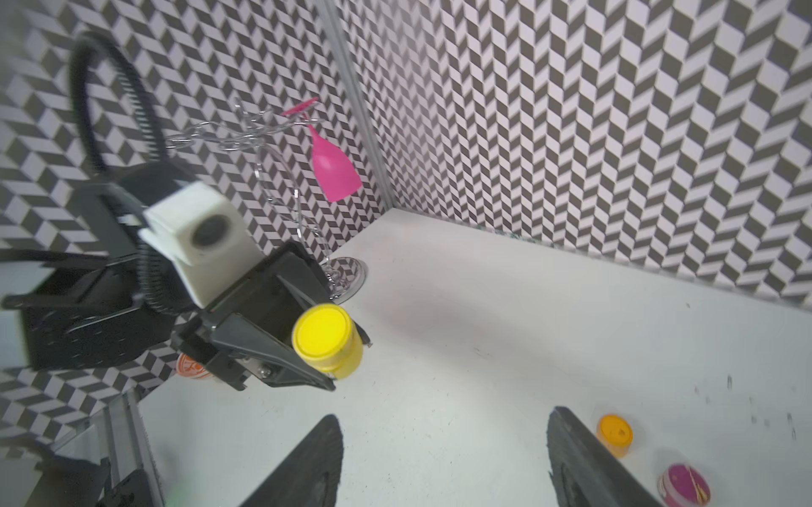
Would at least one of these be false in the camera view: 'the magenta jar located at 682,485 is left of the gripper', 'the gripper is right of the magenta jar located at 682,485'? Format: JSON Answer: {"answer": "yes"}
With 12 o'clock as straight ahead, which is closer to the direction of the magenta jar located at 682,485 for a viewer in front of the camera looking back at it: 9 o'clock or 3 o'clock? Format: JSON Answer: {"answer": "9 o'clock"}
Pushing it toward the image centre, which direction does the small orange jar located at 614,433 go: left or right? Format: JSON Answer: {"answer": "left"}
